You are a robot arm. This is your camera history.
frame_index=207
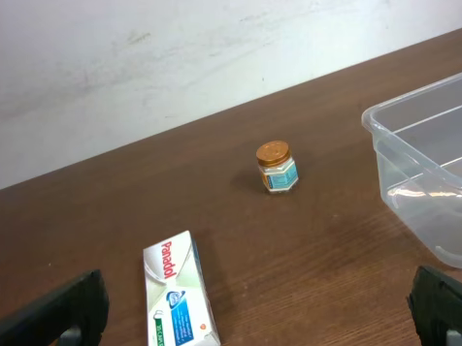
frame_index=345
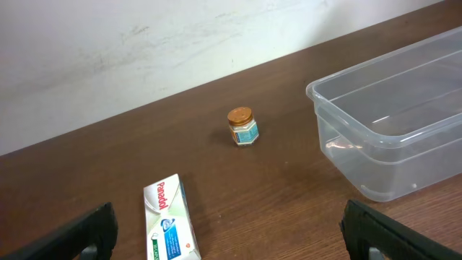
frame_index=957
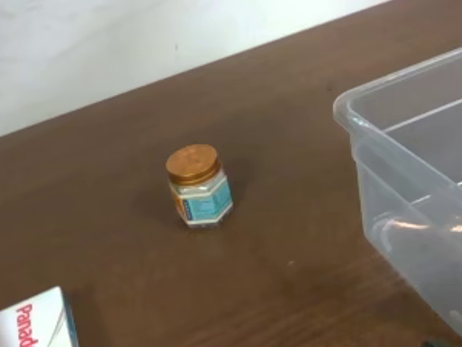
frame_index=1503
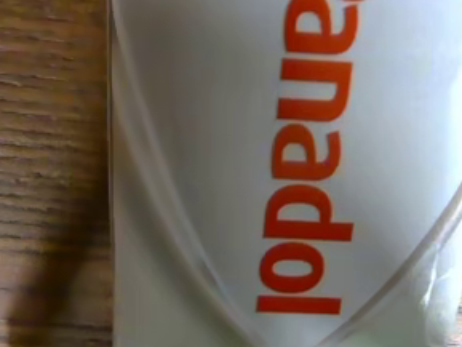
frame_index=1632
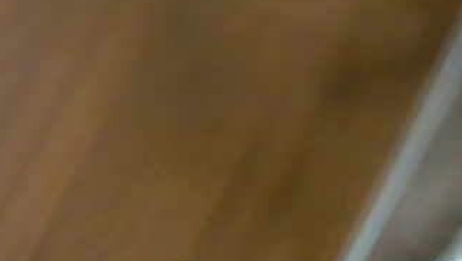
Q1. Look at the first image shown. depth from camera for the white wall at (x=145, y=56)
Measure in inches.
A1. 22.1 in

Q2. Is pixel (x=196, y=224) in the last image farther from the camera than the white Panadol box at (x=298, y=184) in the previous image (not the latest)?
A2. yes

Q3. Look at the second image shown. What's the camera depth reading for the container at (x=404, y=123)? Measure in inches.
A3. 13.0 in

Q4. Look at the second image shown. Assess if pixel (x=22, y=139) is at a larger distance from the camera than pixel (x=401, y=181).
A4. yes

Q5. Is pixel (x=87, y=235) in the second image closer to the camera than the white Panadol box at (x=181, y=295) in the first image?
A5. yes

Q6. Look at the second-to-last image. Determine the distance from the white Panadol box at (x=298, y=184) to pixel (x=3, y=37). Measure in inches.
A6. 2.2 in

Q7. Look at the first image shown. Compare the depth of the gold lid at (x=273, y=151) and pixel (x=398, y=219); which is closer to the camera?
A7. pixel (x=398, y=219)

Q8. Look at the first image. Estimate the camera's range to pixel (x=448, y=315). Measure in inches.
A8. 2.8 in

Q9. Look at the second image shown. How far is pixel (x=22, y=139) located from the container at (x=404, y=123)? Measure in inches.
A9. 32.2 in

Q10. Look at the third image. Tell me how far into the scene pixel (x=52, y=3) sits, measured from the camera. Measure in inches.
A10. 21.4 in

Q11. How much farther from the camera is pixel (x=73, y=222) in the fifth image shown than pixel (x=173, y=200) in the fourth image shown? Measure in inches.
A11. 11.4 in

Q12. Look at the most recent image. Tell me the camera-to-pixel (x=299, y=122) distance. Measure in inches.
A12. 12.5 in

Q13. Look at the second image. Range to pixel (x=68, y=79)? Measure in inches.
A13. 21.4 in

